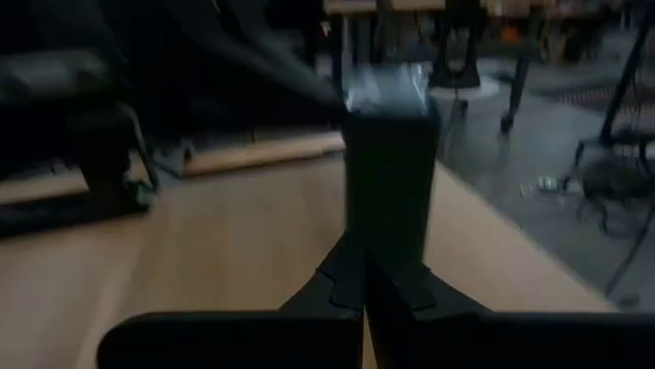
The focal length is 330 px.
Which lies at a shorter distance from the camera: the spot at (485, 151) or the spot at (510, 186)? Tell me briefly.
Closer: the spot at (510, 186)

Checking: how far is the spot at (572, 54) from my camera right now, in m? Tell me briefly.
The camera is 4.44 meters from the spot at (572, 54).

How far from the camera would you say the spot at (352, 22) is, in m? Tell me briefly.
Depth: 2.12 meters.

